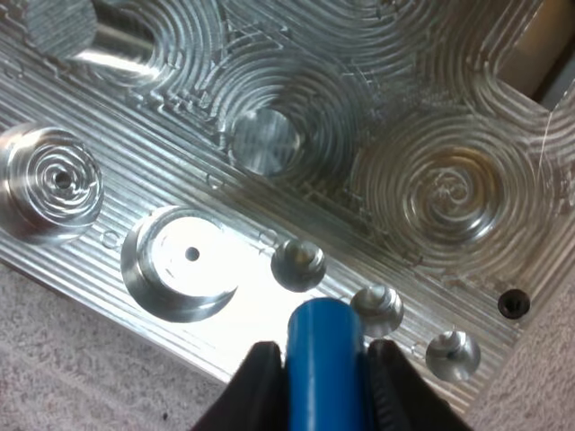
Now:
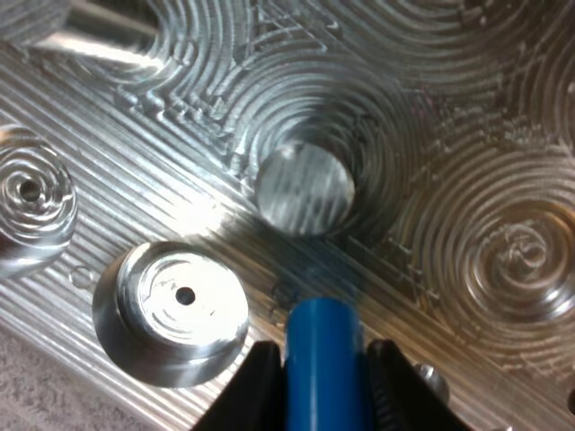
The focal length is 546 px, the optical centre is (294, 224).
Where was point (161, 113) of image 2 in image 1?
[161, 106]
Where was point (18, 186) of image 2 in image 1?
[54, 175]
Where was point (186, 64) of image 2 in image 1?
[177, 68]
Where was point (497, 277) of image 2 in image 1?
[431, 212]
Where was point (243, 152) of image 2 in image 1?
[226, 130]
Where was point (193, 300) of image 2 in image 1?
[198, 256]
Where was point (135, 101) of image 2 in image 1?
[141, 99]
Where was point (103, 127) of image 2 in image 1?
[119, 120]
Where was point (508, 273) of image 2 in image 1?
[439, 209]
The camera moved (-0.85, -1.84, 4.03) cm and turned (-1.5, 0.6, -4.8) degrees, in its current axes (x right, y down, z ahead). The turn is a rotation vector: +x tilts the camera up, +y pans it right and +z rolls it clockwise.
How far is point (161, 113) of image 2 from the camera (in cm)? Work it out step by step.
In image 1: (161, 106)
Lens distortion: small
Corrected for the turn = (161, 106) rotated by (1.5, -0.6, 4.8) degrees = (165, 80)
Parallax in y = 80 - 113 = -33 px
Pixels from centre = 80 - 224 = -144 px
Depth = (focal length * move down - pixels from centre * move ahead) / parallax = (546 * (-1.84) - (-144) * 4.03) / (-33) = (-1004.64 - (-580.32)) / (-33) = -424.32 / (-33) = 12.9 cm
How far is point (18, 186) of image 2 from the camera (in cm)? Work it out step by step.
In image 1: (54, 175)
Lens distortion: small
Corrected for the turn = (54, 175) rotated by (1.5, -0.6, 4.8) degrees = (52, 140)
Parallax in y = 140 - 186 = -46 px
Pixels from centre = 140 - 224 = -84 px
Depth = (focal length * move down - pixels from centre * move ahead) / parallax = (546 * (-1.84) - (-84) * 4.03) / (-46) = (-1004.64 - (-338.52)) / (-46) = -666.12 / (-46) = 14.5 cm
